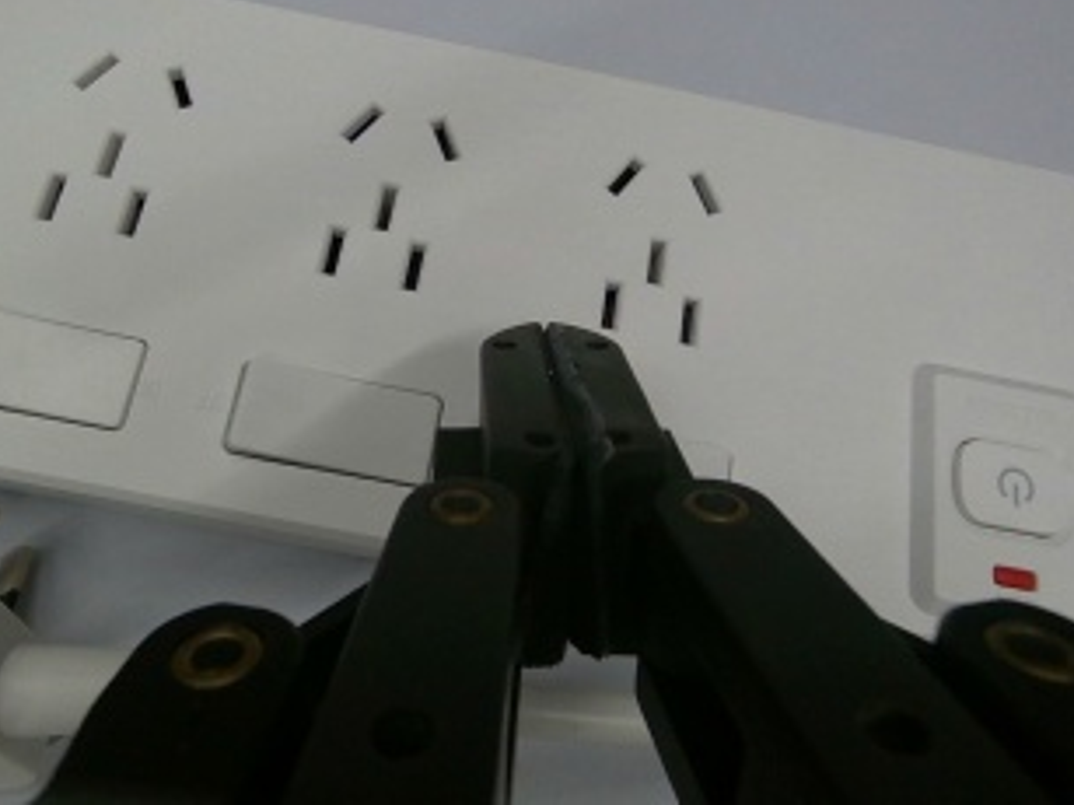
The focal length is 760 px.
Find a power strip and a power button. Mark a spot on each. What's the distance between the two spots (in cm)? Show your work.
Power strip: pixel (162, 218), depth ≈ 11.7 cm
Power button: pixel (1009, 477), depth ≈ 11.5 cm
Offset across the image ≈ 13.6 cm
Depth offset = 11.7 - 11.5 = 0.2 cm
Straight-line distance = √(offset across the image² + depth offset²) = √(13.6² + 0.2²) = 13.6 cm
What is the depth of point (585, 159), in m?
0.127
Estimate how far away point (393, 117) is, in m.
0.126
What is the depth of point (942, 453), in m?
0.116
